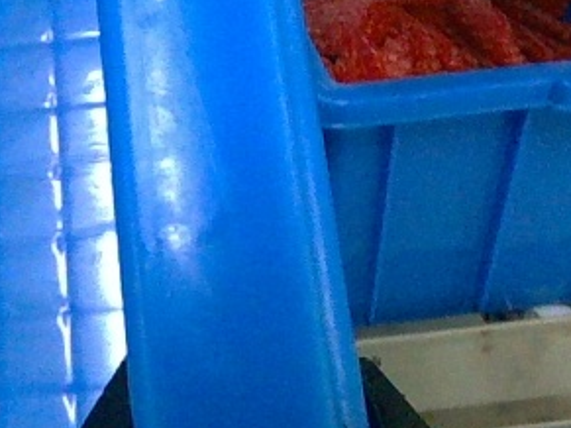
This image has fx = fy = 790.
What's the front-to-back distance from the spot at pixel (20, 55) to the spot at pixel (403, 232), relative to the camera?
224 millimeters
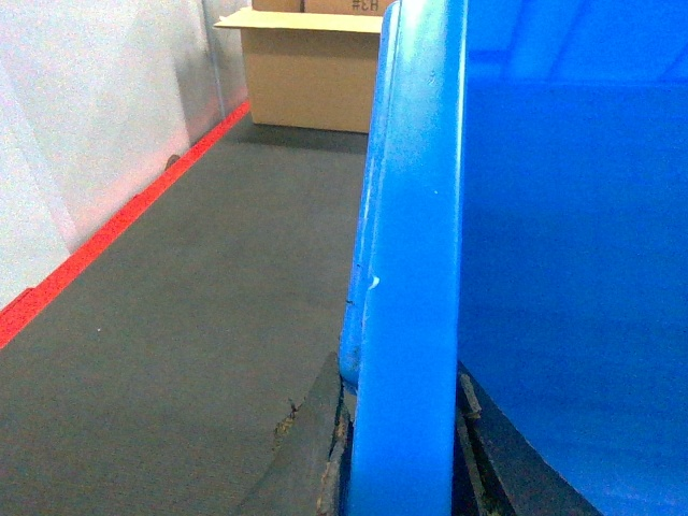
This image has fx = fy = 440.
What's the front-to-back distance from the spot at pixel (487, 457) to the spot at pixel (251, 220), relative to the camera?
682 millimeters
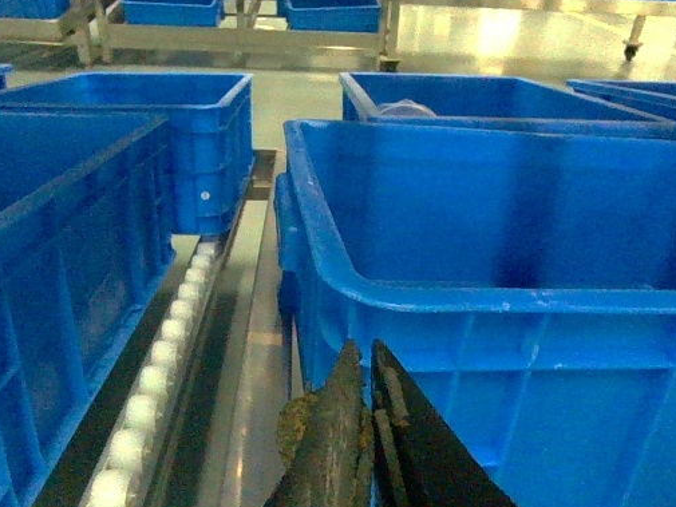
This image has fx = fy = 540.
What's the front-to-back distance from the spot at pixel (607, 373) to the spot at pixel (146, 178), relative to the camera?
298 millimeters
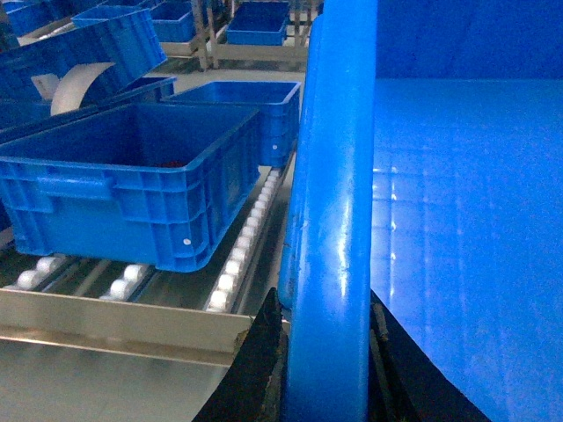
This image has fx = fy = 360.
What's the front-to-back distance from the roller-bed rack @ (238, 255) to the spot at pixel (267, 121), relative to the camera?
280 millimeters
